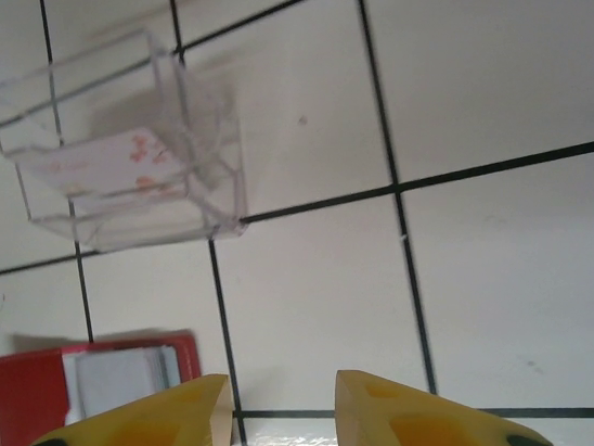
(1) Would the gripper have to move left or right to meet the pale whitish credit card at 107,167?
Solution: left
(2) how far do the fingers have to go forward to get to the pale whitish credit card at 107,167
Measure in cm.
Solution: 13.6 centimeters
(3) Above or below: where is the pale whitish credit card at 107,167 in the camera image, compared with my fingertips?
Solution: above
